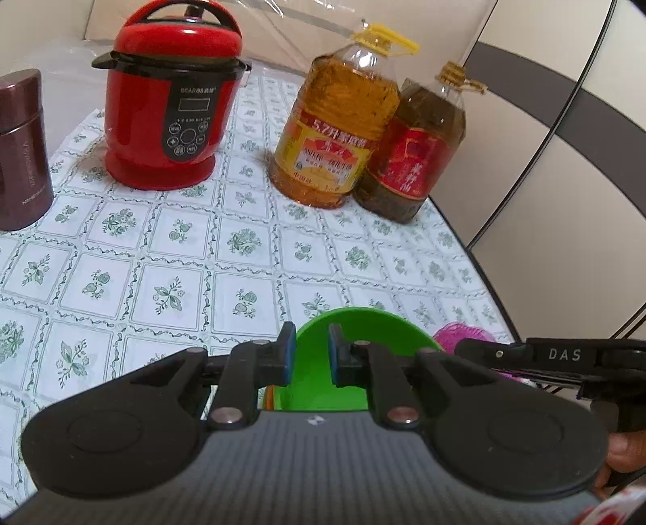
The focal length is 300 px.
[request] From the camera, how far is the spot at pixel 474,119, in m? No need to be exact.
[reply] 1.50 m.
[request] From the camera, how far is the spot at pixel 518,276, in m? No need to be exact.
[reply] 1.21 m.
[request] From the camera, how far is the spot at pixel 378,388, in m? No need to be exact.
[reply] 0.07 m.
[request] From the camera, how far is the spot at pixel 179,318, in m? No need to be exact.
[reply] 0.28 m.
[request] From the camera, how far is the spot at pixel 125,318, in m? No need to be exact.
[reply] 0.26 m.
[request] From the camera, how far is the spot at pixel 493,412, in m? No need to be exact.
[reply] 0.05 m.
